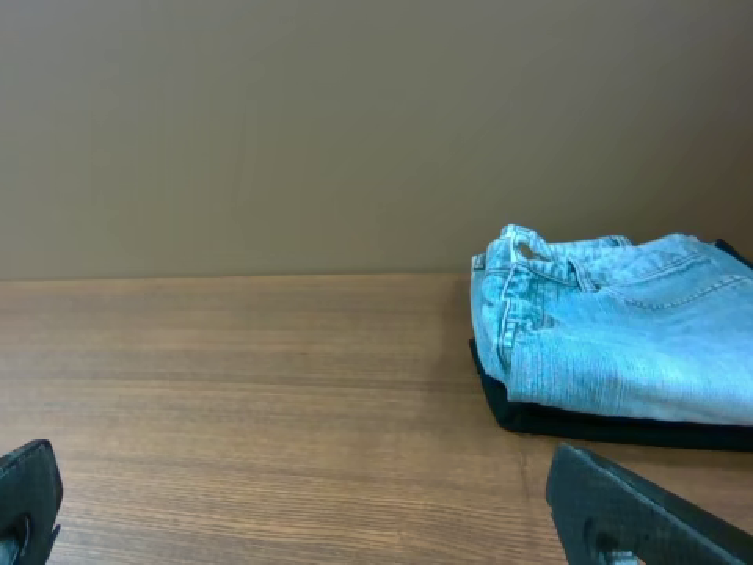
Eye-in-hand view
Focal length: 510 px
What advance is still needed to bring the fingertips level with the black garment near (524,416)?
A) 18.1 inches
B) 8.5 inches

B

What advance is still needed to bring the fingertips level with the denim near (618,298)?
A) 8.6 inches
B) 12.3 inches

B

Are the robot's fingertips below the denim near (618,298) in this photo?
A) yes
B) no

A

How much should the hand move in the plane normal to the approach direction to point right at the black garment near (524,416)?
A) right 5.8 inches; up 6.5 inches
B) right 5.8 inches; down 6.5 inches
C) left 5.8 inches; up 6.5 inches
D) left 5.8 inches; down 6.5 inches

B

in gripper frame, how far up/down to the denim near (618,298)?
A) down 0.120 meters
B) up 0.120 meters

A

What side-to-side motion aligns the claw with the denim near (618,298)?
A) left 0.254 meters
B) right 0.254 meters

B

